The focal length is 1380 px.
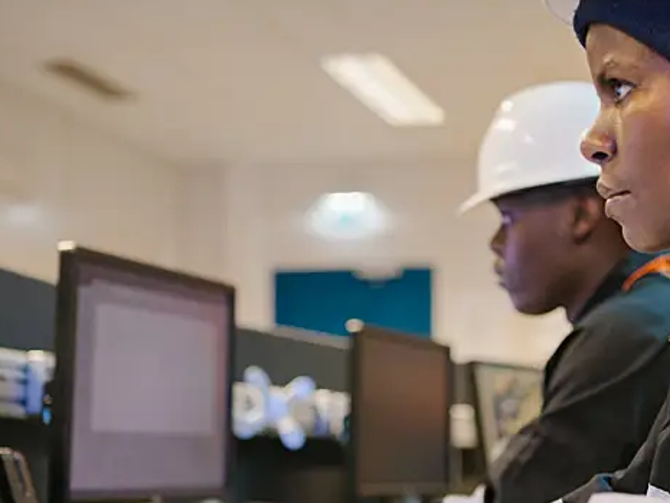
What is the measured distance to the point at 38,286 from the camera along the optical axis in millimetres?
2390

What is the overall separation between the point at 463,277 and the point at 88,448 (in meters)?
6.55

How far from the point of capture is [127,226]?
8.07 metres

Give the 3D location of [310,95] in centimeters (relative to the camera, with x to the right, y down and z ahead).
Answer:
(-12, -79, 702)

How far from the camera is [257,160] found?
28.3 feet

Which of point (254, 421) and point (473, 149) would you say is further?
point (473, 149)

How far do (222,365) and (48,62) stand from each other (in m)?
4.40

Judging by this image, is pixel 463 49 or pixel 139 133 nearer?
pixel 463 49

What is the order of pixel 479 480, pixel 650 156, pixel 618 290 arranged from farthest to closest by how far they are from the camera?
pixel 479 480
pixel 618 290
pixel 650 156

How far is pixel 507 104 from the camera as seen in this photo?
2.49m

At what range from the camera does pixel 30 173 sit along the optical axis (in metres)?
7.14

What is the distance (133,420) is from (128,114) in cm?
553

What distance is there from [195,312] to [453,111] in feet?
16.6

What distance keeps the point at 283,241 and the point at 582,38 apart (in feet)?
24.8

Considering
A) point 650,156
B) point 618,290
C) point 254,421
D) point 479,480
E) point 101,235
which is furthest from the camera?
point 101,235

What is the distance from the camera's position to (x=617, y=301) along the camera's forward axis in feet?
7.01

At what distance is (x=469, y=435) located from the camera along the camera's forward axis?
4.65 m

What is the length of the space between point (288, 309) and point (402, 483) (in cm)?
542

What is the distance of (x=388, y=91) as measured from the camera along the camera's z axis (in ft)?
22.8

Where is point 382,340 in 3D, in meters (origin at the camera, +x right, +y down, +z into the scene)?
(0.11, 0.21, 3.27)

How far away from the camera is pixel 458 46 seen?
6.07 m

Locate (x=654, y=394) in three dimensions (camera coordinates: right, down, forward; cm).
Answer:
(48, 21, 205)

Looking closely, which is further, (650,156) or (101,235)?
(101,235)
